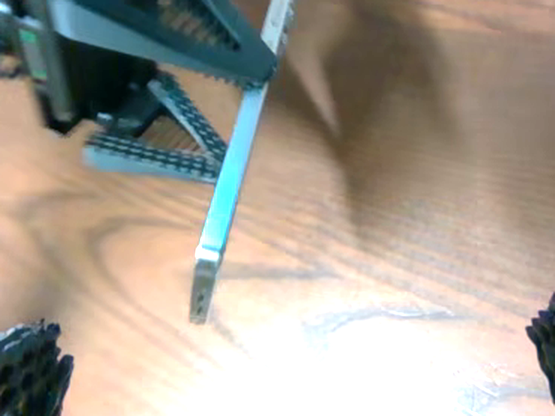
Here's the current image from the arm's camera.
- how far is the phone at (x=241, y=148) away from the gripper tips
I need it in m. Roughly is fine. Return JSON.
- {"estimate_m": 0.09}
